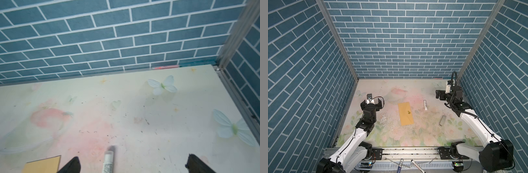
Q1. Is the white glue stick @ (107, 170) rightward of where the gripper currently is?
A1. No

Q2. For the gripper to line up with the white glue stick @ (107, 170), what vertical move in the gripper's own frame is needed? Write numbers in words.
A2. Eight inches down

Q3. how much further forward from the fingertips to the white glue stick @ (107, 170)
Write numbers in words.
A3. Four inches

